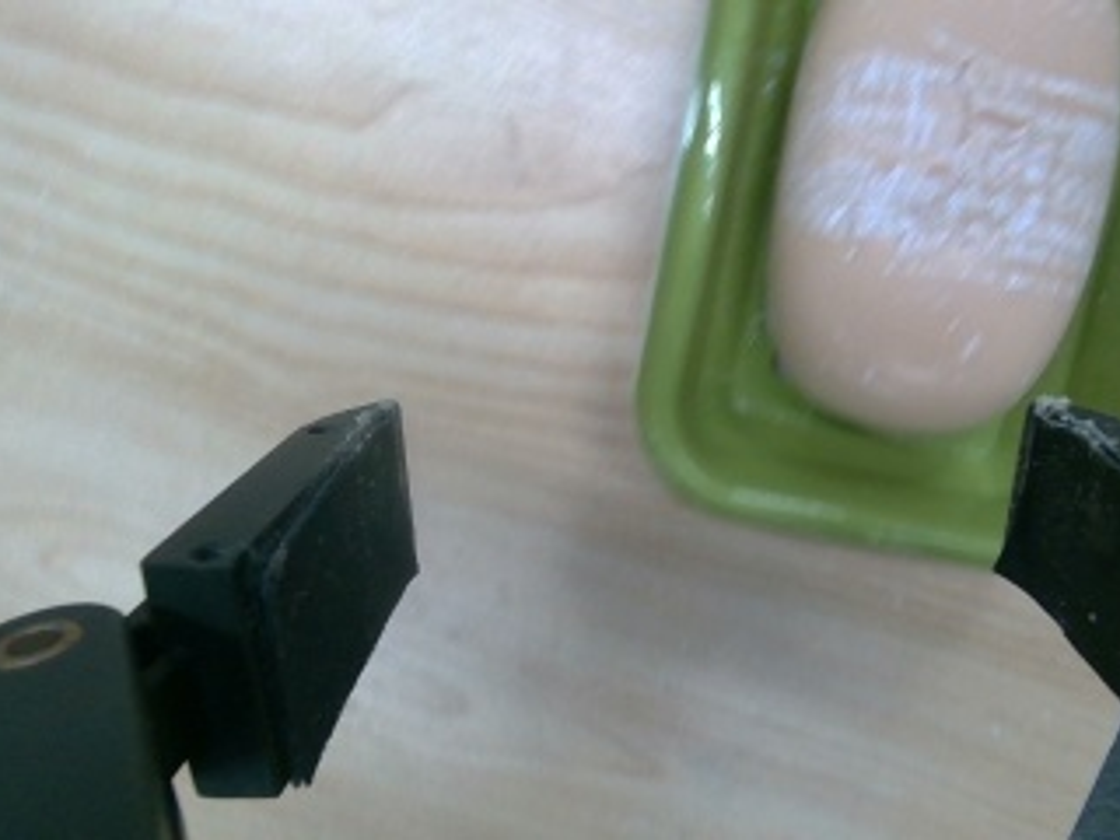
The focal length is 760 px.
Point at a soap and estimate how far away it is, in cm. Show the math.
Location: (953, 124)
Edges: (779, 194), (1099, 226)
Size in pixels = sqrt((1099 - 779)^2 + (226 - 194)^2) = 322 px
True size ≈ 5.5 cm
Depth = focal length * true size / size in pixels = 760 * 5.5 / 322 = 13.0 cm
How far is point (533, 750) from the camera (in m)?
0.182
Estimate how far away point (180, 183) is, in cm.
16.5
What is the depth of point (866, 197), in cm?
12.7
